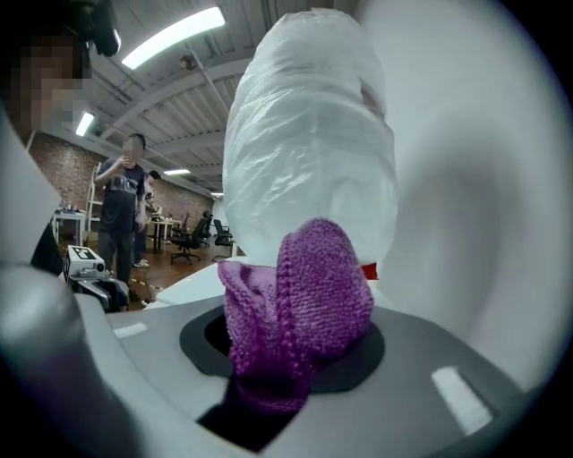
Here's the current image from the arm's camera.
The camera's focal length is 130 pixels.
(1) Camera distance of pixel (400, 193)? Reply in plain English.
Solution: Somewhere near 30.0 cm.
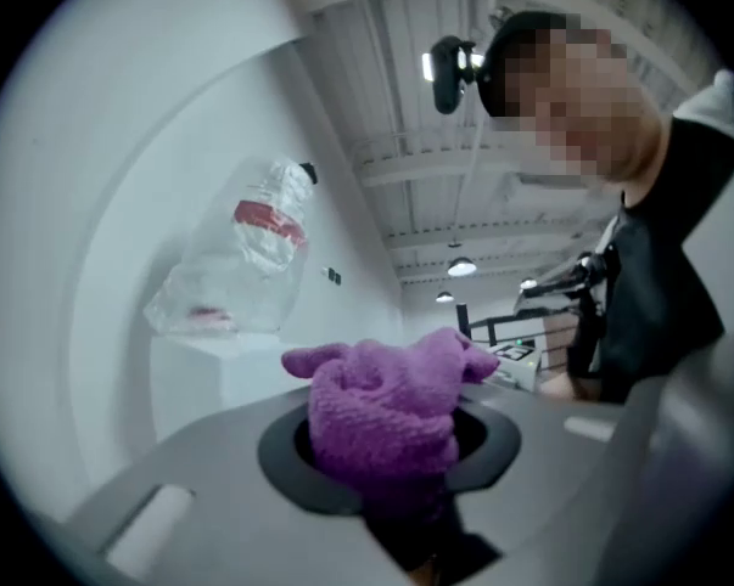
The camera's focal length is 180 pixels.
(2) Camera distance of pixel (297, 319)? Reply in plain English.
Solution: Somewhere near 99.7 cm.
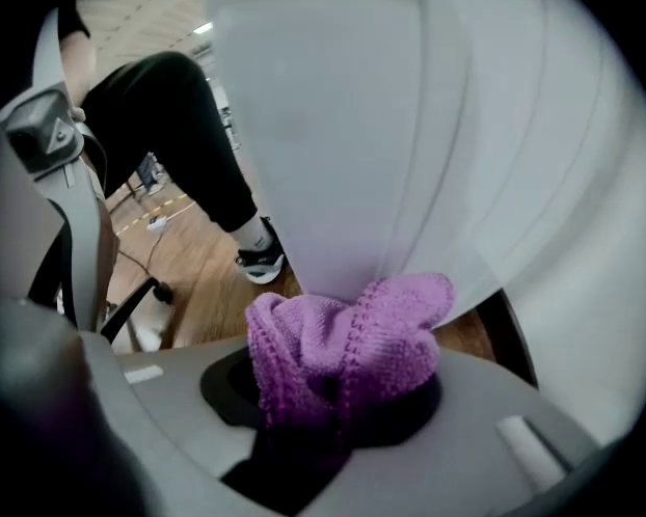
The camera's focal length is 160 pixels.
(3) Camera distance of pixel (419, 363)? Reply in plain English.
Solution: Somewhere near 4.7 cm.
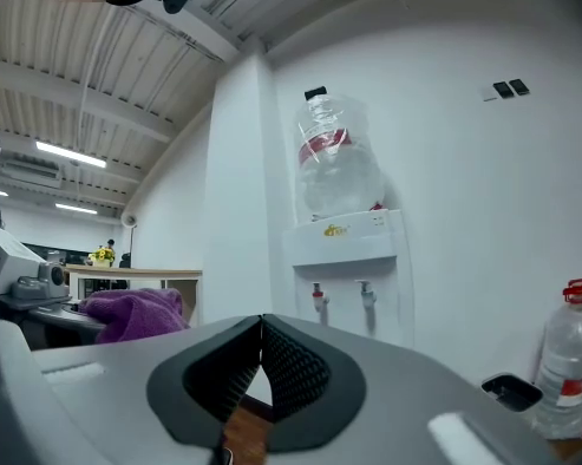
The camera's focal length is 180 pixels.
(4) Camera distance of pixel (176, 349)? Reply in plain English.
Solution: Somewhere near 5.6 cm.
